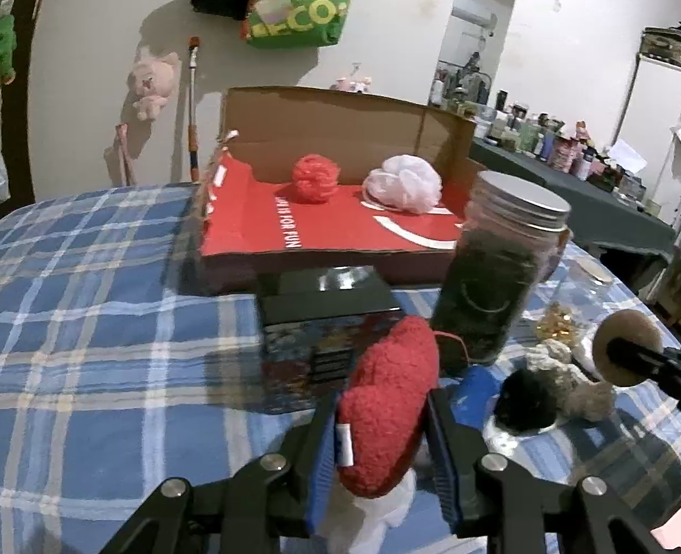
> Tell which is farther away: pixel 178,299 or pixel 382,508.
pixel 178,299
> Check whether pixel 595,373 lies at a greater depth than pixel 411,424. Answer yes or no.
yes
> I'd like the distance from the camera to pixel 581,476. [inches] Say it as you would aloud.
six inches
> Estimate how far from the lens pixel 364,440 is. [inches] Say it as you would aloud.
four inches
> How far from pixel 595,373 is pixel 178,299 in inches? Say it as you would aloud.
thirteen inches
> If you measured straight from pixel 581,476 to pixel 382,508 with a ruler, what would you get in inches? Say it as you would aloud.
five inches
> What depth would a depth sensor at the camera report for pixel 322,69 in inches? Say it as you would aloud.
forty-five inches
